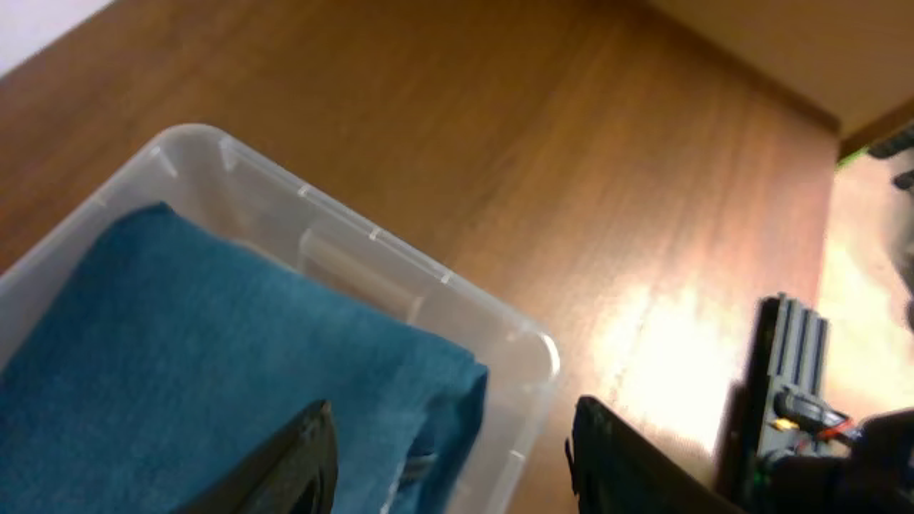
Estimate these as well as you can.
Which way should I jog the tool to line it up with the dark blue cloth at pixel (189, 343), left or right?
left

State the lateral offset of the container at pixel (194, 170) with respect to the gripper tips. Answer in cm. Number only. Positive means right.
-16.8

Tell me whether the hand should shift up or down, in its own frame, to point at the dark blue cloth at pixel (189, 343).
down

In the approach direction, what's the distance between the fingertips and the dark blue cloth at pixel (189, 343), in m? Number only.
0.130

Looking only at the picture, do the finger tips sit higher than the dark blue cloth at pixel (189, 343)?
no

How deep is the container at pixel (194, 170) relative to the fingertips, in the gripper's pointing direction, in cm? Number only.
21.8

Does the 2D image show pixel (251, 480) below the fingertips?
yes

